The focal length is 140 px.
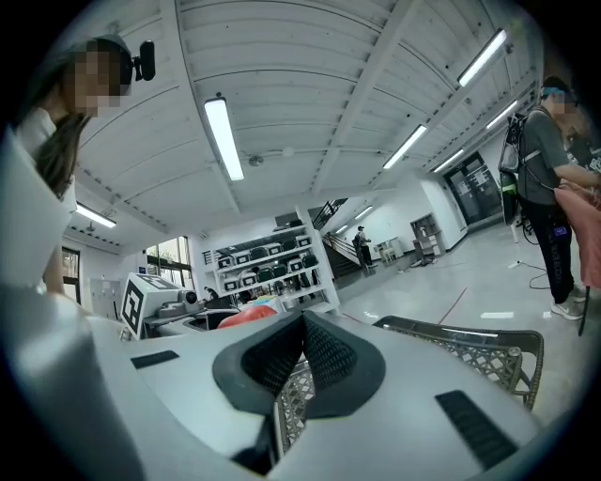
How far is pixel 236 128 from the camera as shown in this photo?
5.028 ft

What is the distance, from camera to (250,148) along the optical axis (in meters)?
1.959

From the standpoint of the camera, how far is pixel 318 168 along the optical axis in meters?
2.938

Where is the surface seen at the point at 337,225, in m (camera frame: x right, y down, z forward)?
(1.482, -0.622, 5.942)

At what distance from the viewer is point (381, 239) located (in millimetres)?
5577

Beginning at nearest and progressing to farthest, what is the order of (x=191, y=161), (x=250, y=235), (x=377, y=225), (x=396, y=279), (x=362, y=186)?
(x=191, y=161) → (x=396, y=279) → (x=362, y=186) → (x=377, y=225) → (x=250, y=235)

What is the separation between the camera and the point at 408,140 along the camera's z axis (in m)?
1.949

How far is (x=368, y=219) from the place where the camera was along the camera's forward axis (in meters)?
5.970

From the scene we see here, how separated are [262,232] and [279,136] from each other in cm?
604.8

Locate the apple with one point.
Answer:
(247, 318)

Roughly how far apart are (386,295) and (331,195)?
2.906 metres

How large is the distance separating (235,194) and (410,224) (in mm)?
5529

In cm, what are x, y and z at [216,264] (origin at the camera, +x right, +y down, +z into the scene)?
(-165.7, 46.0, 245.1)

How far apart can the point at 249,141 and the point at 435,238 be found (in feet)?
17.122

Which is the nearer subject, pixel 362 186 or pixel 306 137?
pixel 306 137

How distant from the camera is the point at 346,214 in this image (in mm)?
5421

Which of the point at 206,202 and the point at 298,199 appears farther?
the point at 298,199

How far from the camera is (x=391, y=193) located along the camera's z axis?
481.3 cm
